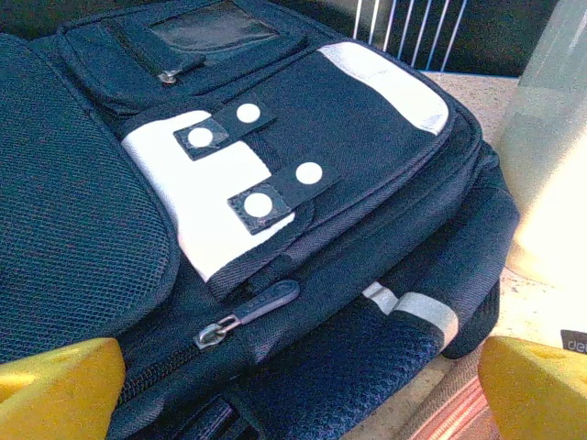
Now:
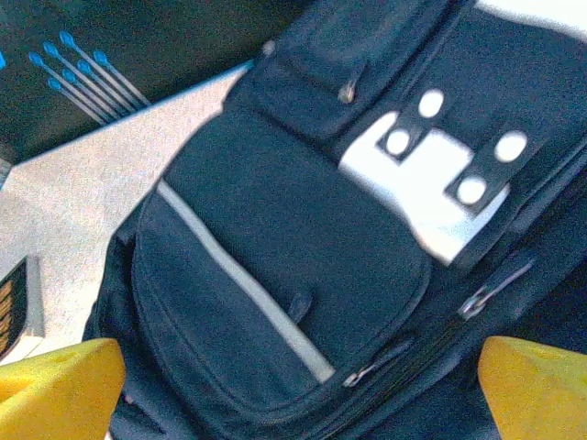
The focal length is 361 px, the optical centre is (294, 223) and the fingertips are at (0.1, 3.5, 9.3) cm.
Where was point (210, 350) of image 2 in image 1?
out of view
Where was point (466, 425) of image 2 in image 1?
out of view
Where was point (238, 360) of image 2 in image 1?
out of view
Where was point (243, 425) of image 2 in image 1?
out of view
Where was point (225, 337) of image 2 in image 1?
out of view
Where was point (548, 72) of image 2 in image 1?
[358, 126]
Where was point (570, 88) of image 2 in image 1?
[374, 143]
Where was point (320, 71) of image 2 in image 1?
[149, 50]
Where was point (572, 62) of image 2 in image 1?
[379, 125]
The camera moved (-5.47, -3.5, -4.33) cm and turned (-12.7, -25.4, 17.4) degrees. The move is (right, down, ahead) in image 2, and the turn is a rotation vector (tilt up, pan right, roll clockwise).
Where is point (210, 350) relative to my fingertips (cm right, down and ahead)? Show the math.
Same point in image 1: out of view, so can't triangulate
Estimated depth ≈ 23.2 cm
Right of the camera = (x − centre x) × depth ÷ focal length = (210 − 294) × 23.2 ÷ 361 = -5.4 cm
Down from the camera = (y − centre y) × depth ÷ focal length = (350 − 223) × 23.2 ÷ 361 = 8.2 cm
From the fingertips = (right, down, depth) − fingertips = (-5.4, 8.2, 23.2) − (0.1, 3.5, 9.3) = (-5.5, 4.7, 13.9) cm
If I closed now, would that point be between the fingertips? no
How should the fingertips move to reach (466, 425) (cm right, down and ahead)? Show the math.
Same point in image 1: out of view, so can't triangulate
Estimated depth ≈ 18.4 cm
Right of the camera ≈ 8.9 cm
Down from the camera ≈ 10.5 cm
From the fingertips = (right, down, depth) − fingertips = (8.9, 10.5, 18.4) − (0.1, 3.5, 9.3) = (8.8, 7.0, 9.1) cm
If I closed now, would that point be between the fingertips? no
